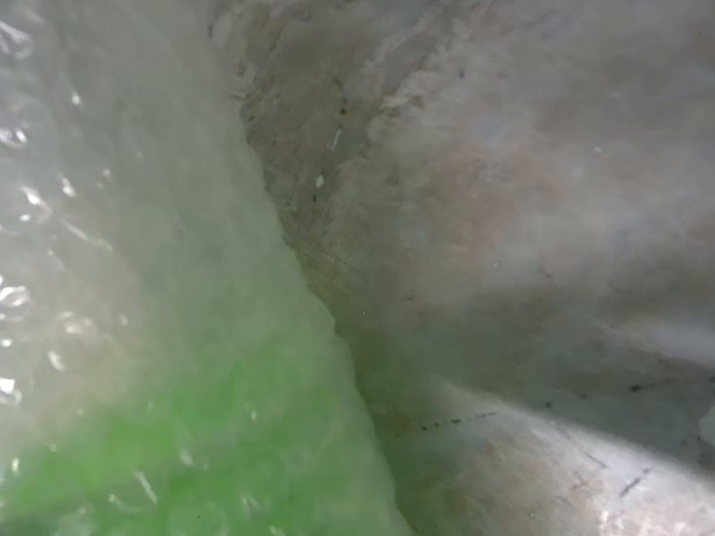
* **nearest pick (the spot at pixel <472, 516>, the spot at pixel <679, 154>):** The spot at pixel <679, 154>
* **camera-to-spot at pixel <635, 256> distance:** 11 centimetres
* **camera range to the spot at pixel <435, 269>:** 12 centimetres
